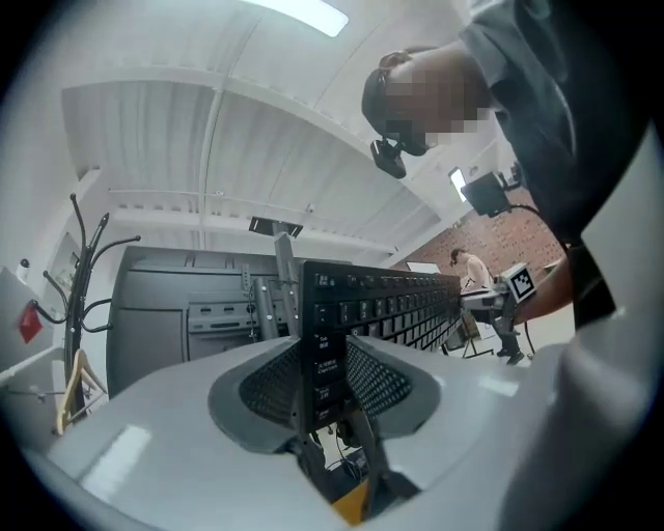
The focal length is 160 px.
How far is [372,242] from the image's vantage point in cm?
355.8

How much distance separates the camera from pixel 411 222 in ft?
10.663

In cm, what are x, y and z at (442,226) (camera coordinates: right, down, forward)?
(282.8, -96.6, 338.0)

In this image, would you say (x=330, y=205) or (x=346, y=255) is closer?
(x=330, y=205)

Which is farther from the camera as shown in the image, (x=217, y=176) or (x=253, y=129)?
(x=217, y=176)

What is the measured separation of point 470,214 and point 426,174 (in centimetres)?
204.6

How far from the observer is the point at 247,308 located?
434 mm

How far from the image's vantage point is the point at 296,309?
52.1 centimetres

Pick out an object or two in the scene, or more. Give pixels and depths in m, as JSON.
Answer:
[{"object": "keyboard", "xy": [384, 300], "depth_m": 0.138}]

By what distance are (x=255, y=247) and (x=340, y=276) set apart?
2.693 m

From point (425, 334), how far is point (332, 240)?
2630 mm

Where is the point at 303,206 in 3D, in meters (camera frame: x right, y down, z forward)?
(-0.361, -0.800, 2.058)

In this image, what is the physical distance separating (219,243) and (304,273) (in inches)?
102.93

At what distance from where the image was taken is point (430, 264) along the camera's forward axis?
80.19 inches

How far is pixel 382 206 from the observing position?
8.252ft

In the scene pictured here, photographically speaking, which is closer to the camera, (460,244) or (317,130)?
(317,130)

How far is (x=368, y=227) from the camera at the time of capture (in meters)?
2.982

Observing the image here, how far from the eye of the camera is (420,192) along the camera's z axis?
2.293 meters
